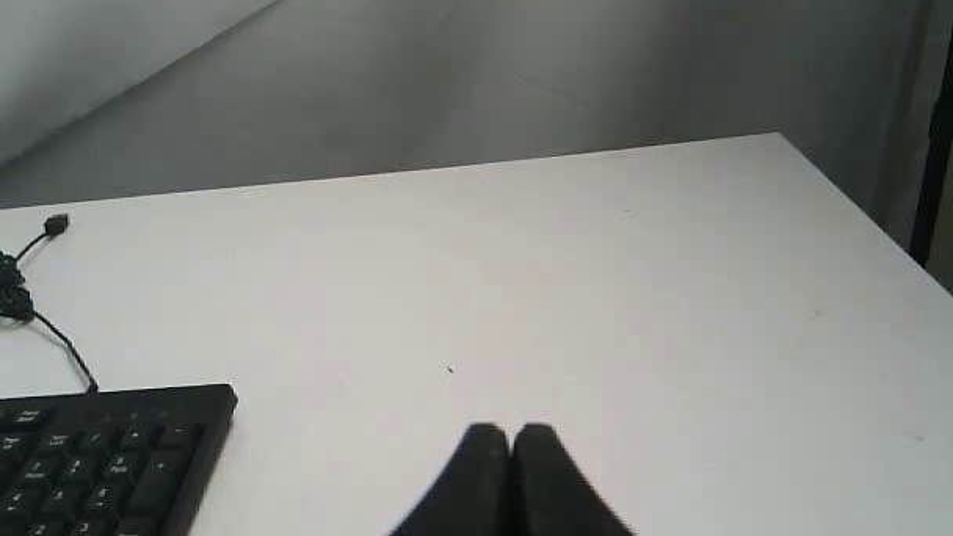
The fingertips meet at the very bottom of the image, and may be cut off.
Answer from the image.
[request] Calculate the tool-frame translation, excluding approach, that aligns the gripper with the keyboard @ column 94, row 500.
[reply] Left by 0.176 meters and down by 0.126 meters.
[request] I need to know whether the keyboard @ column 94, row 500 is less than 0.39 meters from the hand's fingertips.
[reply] Yes.
